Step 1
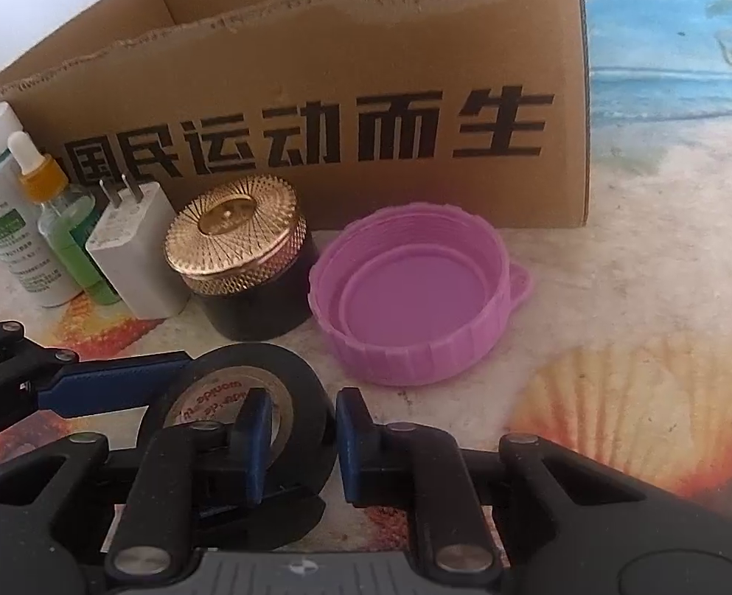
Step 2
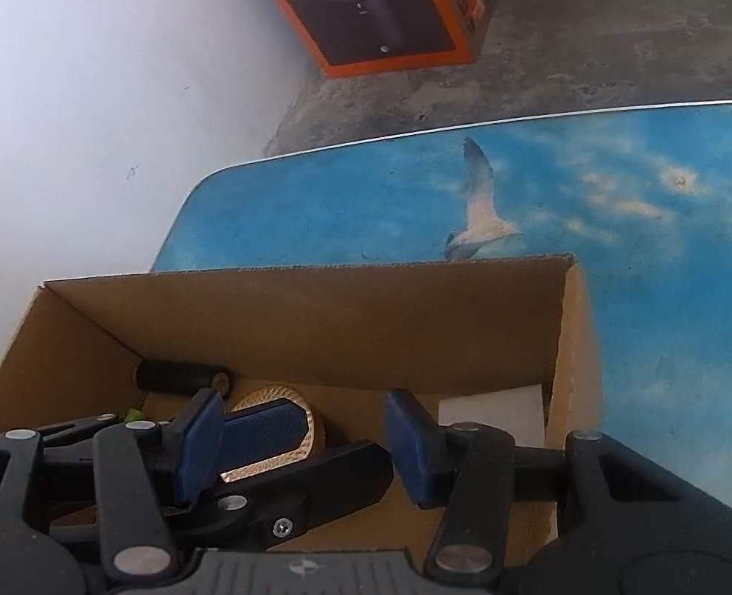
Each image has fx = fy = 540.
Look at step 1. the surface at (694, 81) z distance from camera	0.273 metres
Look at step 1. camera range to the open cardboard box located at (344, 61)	0.179 metres
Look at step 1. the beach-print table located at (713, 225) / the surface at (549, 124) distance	0.091 metres
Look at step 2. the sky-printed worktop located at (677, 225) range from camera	0.262 metres
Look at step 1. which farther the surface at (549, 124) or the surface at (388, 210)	the surface at (388, 210)
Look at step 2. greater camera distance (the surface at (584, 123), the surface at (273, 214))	the surface at (273, 214)
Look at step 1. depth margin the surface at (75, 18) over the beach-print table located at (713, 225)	0.099 metres
